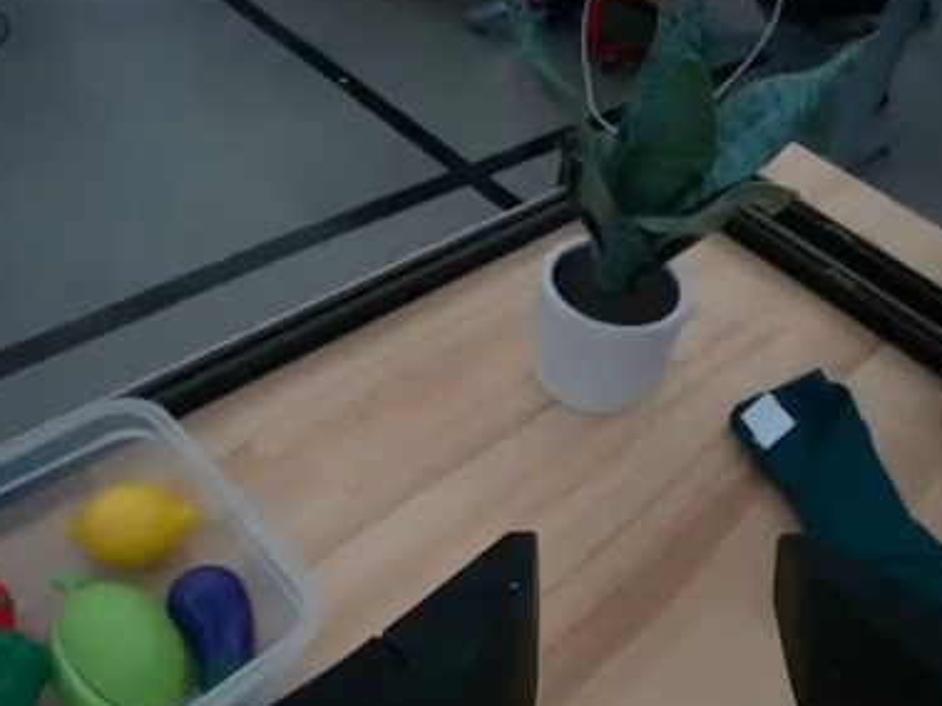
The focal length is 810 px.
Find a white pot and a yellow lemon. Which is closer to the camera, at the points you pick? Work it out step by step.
White pot: at (600, 359), depth ≈ 49.7 cm
Yellow lemon: at (130, 528), depth ≈ 38.6 cm
Depths: 38.6 < 49.7
Closer to the camera: yellow lemon
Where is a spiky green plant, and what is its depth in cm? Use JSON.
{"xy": [662, 172], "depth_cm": 42.2}
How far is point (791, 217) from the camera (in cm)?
70.0
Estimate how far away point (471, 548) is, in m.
0.453
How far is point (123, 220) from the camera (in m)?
1.872
